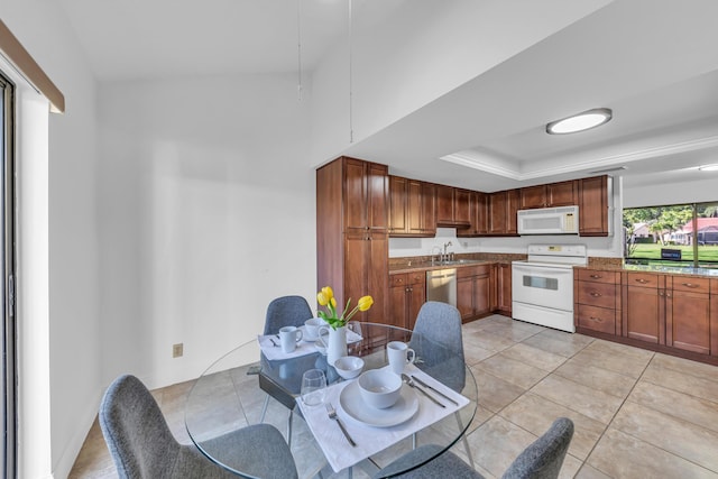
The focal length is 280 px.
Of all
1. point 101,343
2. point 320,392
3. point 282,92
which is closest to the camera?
point 320,392

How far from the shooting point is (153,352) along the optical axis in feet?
7.93

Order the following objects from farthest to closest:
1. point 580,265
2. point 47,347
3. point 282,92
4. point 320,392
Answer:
point 580,265, point 282,92, point 47,347, point 320,392

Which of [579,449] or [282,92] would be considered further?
[282,92]

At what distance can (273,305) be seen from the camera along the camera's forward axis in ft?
7.02

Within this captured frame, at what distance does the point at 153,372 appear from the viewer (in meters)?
2.42

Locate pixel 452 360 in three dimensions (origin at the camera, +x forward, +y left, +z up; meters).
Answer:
(1.57, -0.52, -0.68)

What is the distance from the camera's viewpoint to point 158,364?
244cm

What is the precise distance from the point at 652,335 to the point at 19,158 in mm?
5563

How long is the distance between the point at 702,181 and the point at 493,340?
4.59 metres

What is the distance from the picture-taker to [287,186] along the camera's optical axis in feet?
9.95

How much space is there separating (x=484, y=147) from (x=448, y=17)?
2.17 m

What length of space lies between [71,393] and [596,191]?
558 centimetres

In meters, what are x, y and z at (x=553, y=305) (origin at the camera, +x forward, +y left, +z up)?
(3.92, -2.71, -0.92)

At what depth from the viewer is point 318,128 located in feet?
9.87

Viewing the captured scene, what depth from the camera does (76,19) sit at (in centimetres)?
172

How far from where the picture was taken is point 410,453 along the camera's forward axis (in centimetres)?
103

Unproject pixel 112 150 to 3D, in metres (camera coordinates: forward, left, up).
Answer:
(2.27, 1.99, 0.72)

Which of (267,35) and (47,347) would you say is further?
(267,35)

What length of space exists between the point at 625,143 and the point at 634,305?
1905mm

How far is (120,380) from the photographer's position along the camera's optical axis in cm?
93

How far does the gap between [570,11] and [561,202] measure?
3.67m

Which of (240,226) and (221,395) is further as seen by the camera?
(240,226)
